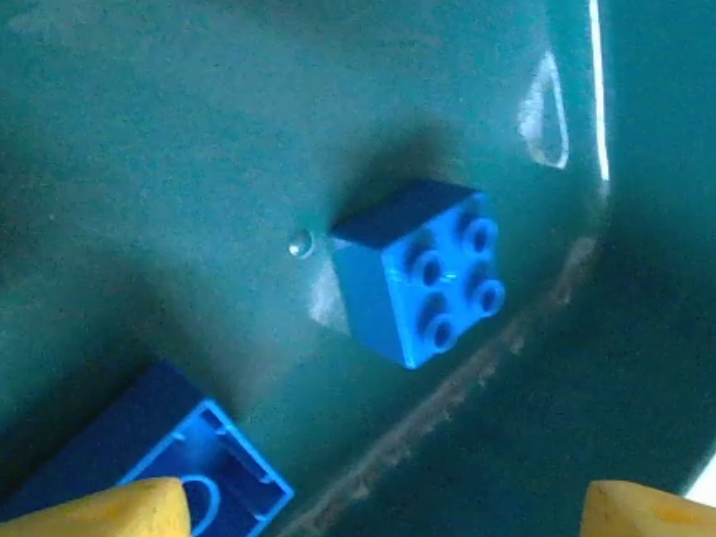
Relative to the camera, point [345, 400] is deeper than the dark teal tray at [179, 103] by 0.048 m.
Between point [252, 493] and point [549, 188], the lens is nearest to point [252, 493].
In terms of distance to the camera, between point [446, 65] and point [517, 241] the larger belongs to point [517, 241].
Between point [237, 136] and point [542, 340], the greater distance from the camera belongs to point [542, 340].
